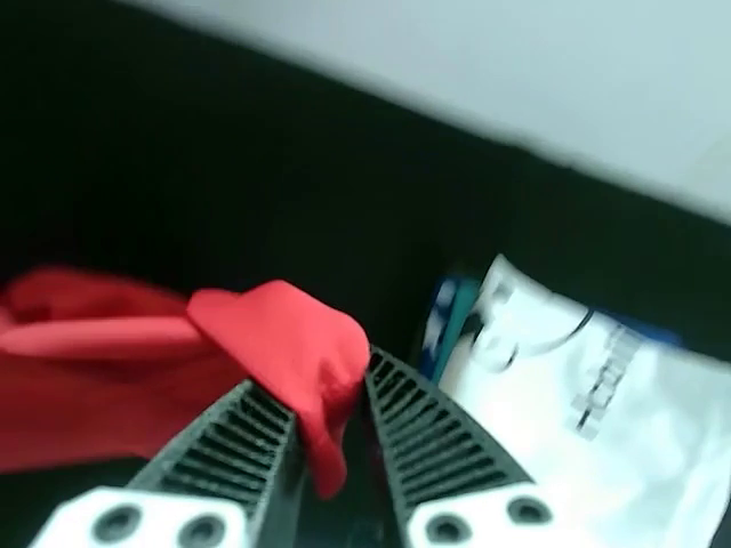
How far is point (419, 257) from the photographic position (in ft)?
1.289

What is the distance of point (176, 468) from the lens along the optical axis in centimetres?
9.0

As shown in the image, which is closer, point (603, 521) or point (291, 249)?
point (603, 521)

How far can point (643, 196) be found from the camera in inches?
17.66

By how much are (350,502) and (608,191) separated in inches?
12.87

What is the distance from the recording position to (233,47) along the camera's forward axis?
1.423ft

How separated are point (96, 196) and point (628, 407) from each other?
0.373 meters

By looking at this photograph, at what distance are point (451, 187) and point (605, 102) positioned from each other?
0.132m

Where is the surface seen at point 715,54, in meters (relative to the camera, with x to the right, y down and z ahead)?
(0.244, -0.145, 0.354)

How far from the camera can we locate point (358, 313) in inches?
14.53

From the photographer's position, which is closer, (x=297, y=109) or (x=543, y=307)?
(x=543, y=307)

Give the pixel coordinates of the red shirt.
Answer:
(284, 343)

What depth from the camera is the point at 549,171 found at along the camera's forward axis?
0.442 m

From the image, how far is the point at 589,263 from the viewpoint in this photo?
41.5 cm

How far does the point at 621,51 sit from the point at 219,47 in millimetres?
309

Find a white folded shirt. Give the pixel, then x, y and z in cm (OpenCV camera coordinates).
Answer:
(571, 422), at (12.2, 9.0, 29.9)

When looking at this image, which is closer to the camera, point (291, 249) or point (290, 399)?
point (290, 399)

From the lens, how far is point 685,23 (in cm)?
34.2

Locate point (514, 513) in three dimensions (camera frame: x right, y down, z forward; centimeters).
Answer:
(2.4, 3.7, 7.9)
